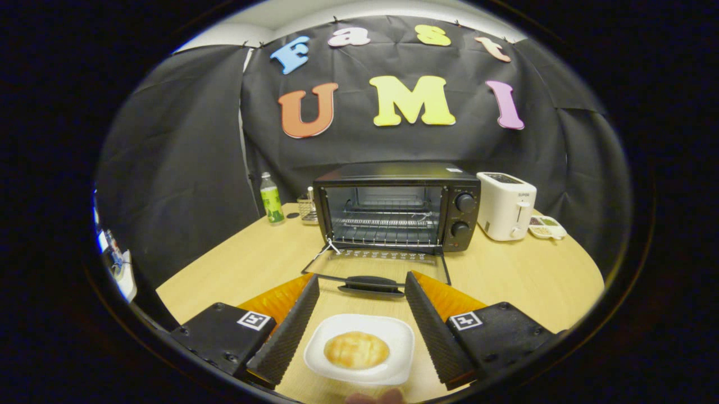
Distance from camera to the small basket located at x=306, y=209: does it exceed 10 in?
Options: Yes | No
Yes
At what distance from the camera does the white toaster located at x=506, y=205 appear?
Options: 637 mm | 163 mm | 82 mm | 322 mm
322 mm
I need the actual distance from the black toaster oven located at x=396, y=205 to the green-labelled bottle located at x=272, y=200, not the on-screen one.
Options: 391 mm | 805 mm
391 mm
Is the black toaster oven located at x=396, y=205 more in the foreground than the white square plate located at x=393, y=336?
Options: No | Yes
No
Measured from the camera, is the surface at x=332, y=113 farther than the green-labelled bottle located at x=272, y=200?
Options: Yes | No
Yes
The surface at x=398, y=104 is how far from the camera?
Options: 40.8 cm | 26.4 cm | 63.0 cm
63.0 cm
